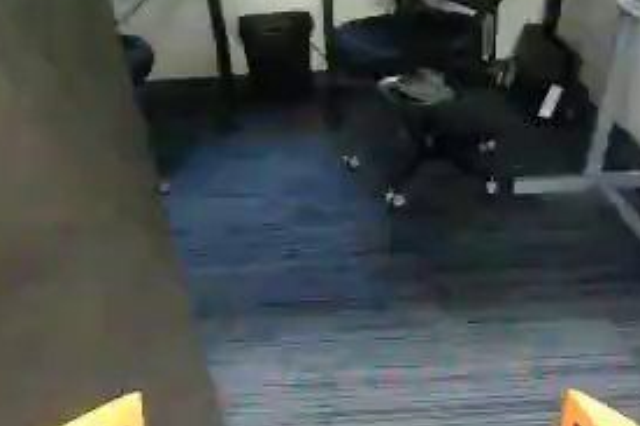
More than 2 ft wide: is that true of the small black waste bin at (x=275, y=38)?
=> no
